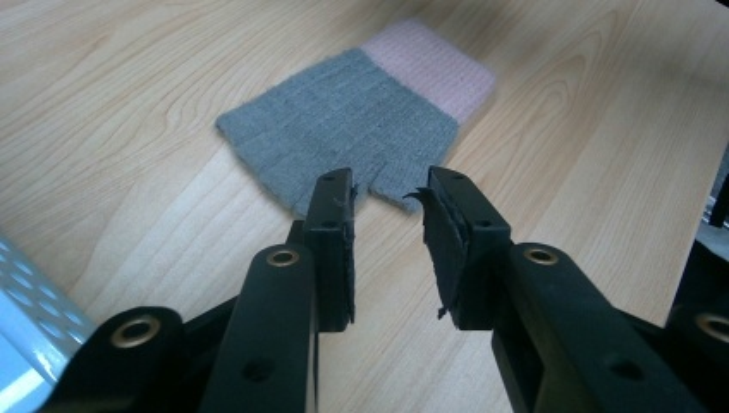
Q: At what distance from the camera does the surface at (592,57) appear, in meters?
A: About 0.285 m
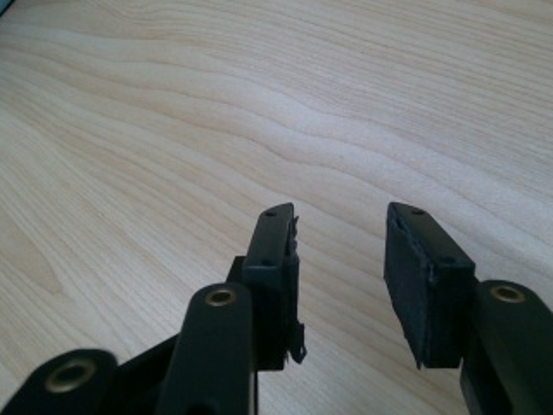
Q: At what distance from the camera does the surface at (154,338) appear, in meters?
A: About 0.158 m
